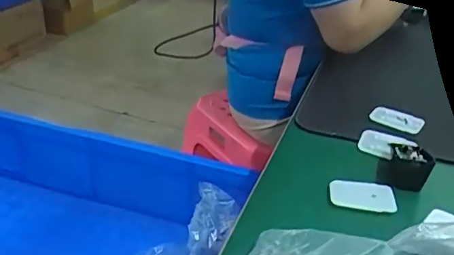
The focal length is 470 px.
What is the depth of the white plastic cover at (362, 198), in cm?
51.9
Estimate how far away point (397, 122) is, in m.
0.67
